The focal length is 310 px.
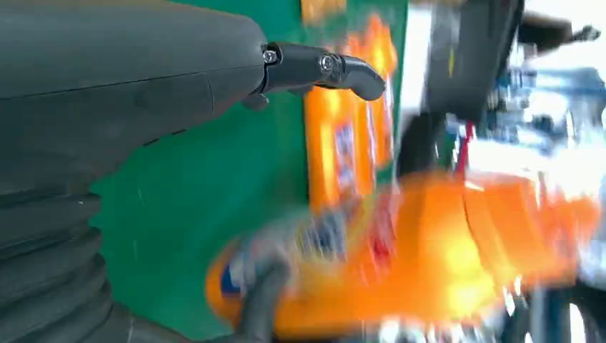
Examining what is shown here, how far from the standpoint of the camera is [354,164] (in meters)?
0.478

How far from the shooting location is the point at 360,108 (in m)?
0.454

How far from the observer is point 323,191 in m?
0.450

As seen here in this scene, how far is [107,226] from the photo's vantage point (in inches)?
9.54

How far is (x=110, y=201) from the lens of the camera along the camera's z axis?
23.9 centimetres

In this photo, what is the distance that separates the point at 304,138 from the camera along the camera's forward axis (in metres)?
0.447

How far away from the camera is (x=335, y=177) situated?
0.446 meters

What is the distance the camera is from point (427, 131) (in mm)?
857

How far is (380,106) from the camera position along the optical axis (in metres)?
0.504
